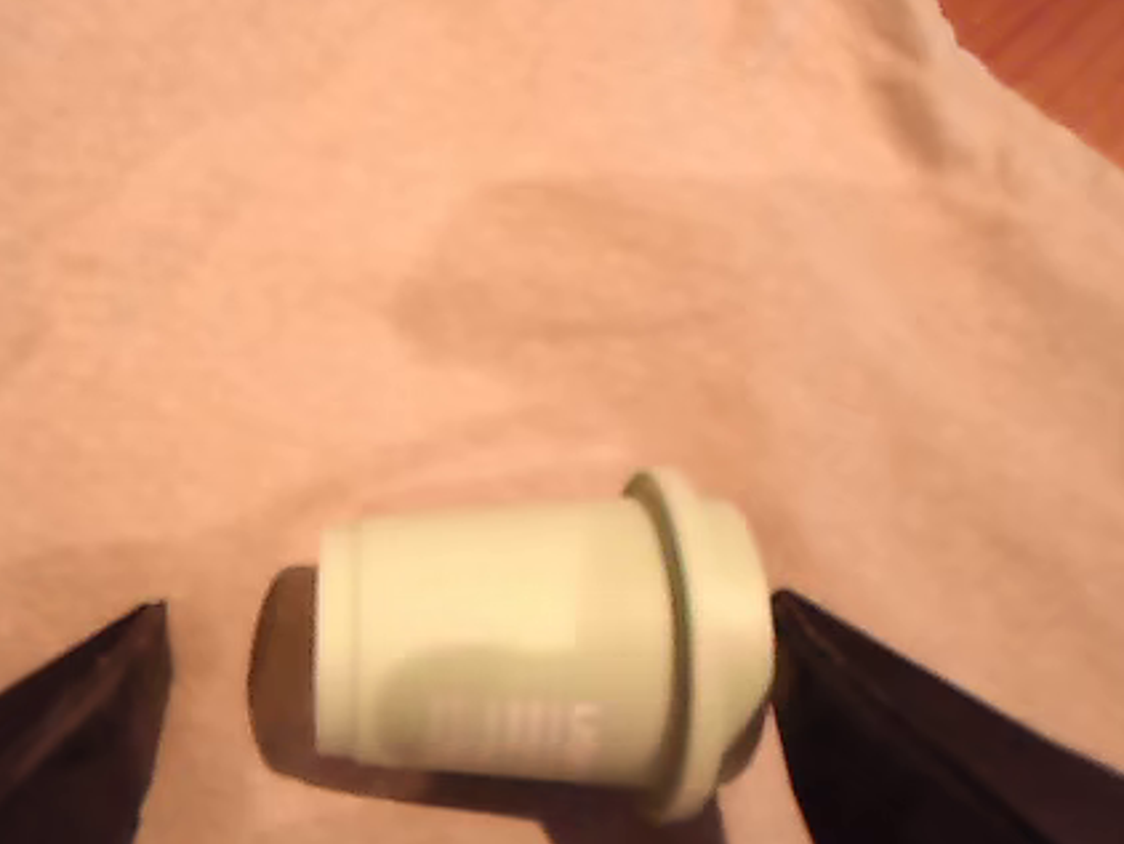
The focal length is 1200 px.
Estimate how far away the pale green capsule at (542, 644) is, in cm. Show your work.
Physical size ≈ 4.4 cm
Opposite edges: (315, 644), (771, 644)
Apparent size = 771 − 315 = 456 px
Distance from the camera = focal length × physical size ÷ apparent size = 1200 × 4.4 ÷ 456 = 11.6 cm
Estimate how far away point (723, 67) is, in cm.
19.1
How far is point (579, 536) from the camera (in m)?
0.12
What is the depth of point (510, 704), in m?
0.12
